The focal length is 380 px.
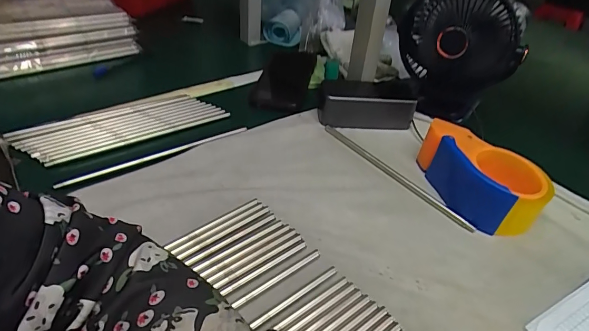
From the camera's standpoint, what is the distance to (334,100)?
525 mm

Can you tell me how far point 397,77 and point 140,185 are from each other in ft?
1.648

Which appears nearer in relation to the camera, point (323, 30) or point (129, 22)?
point (129, 22)

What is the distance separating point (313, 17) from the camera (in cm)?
81.8

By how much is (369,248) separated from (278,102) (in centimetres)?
28.7

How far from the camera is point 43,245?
0.196m

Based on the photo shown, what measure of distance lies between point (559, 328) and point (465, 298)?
7.3 cm

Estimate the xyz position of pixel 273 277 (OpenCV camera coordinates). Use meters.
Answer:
(-0.019, 0.098, 0.333)

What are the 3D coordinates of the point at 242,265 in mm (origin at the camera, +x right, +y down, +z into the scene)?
(-46, 88, 334)

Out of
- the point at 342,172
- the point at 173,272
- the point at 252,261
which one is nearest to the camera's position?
the point at 173,272

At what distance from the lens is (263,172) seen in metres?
0.451

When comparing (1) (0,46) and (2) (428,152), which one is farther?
(1) (0,46)

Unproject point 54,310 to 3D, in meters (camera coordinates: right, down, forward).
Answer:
(-0.122, 0.074, 0.193)

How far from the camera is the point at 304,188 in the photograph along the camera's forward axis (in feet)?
1.413

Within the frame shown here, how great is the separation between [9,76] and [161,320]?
60.1 cm

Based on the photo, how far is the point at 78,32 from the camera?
668 mm

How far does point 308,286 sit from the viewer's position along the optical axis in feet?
1.071

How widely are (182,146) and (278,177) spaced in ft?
0.413

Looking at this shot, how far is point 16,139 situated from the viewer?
17.91 inches

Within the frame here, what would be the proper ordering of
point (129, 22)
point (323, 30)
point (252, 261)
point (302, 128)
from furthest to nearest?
point (323, 30) > point (129, 22) > point (302, 128) > point (252, 261)

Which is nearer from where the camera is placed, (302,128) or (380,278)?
(380,278)

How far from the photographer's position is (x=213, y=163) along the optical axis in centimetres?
44.5
